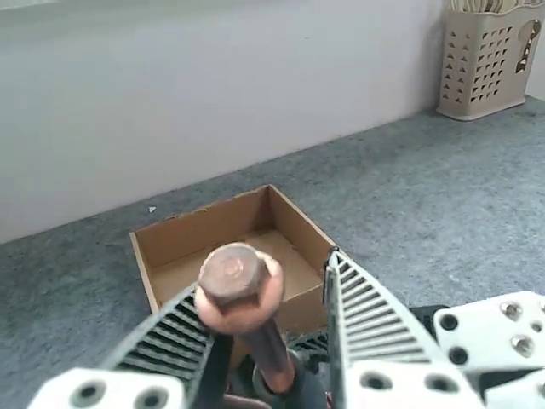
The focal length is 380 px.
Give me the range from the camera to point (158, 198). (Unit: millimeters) 507 mm
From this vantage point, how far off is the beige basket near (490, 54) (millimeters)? 516 mm
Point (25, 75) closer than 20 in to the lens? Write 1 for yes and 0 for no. 1
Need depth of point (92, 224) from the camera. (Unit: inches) 18.6 in
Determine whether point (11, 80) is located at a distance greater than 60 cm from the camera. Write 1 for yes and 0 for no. 0
